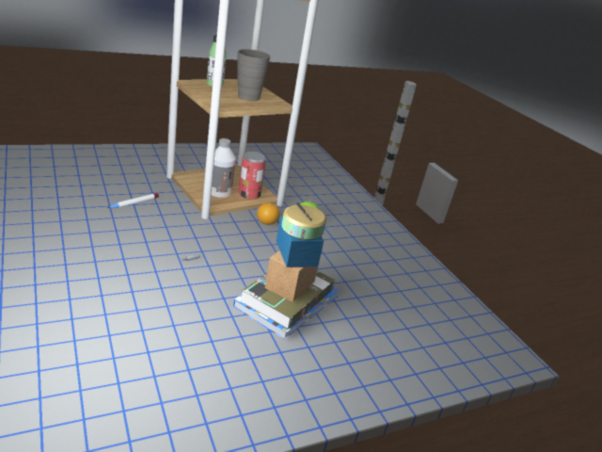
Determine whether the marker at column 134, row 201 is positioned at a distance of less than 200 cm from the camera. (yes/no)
yes
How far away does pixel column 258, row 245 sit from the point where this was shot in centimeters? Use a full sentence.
Pixel column 258, row 245 lies at roughly 134 cm from the camera.
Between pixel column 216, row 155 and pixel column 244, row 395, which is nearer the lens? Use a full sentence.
When pixel column 244, row 395 and pixel column 216, row 155 are compared by distance to the camera, the closer is pixel column 244, row 395.
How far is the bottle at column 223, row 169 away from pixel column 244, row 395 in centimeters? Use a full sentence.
Pixel column 244, row 395 lies at a distance from the bottle at column 223, row 169 of about 70 cm.
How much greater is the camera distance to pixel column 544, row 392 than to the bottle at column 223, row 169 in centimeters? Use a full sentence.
Seen from the camera, pixel column 544, row 392 lies further off than the bottle at column 223, row 169 by about 77 cm.
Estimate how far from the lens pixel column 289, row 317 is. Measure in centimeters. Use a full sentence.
Judging by eye, pixel column 289, row 317 is 105 cm from the camera.
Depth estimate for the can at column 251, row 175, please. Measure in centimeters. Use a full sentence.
The z-distance from the camera to the can at column 251, row 175 is 147 cm.
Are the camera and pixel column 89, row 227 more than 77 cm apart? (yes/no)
yes
